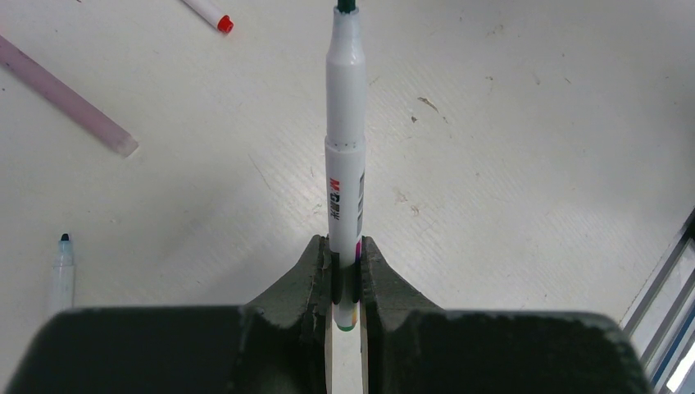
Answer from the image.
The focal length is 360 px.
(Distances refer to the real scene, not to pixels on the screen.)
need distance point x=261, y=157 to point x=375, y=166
Approximately 7.1 cm

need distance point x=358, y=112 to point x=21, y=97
Approximately 19.6 cm

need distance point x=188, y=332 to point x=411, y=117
Approximately 22.2 cm

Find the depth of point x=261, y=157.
Approximately 20.8 cm

